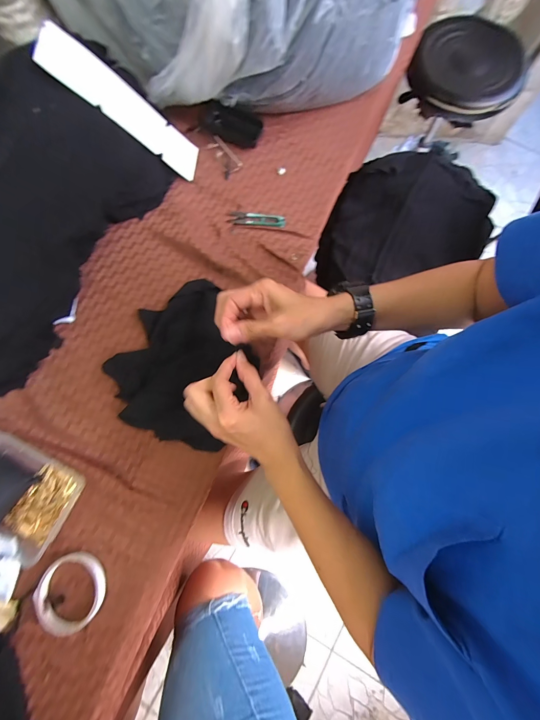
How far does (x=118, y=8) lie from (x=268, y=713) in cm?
111.9

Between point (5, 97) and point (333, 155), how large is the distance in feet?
1.603

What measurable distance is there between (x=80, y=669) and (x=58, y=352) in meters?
0.424

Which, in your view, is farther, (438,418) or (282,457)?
(282,457)

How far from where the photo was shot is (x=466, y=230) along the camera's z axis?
0.616 m

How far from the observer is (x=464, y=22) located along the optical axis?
80.4 centimetres

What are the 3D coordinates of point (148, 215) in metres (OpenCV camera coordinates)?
(-0.218, -0.259, 0.509)

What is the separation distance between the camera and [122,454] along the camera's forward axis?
16.63 inches

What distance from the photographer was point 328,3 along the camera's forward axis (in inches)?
15.36

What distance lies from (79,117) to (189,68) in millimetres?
177

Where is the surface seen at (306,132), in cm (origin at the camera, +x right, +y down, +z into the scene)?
(6.9, -43.6, 54.7)

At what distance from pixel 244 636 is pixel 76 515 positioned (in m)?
0.399

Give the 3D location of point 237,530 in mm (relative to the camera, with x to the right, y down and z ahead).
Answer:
(-62, 318, 533)

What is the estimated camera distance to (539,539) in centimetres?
17.4

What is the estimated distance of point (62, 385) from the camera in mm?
444

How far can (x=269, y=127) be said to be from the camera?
0.544 metres

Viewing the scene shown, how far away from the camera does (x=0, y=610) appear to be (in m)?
0.366

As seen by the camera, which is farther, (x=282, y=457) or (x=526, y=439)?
(x=282, y=457)

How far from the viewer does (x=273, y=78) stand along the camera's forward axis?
0.436m

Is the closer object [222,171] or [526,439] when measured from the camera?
[526,439]

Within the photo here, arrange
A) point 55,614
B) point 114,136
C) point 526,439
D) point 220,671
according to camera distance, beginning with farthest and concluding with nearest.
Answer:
point 220,671, point 114,136, point 55,614, point 526,439

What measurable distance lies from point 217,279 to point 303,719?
1.025 metres

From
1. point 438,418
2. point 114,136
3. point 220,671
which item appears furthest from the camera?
point 220,671
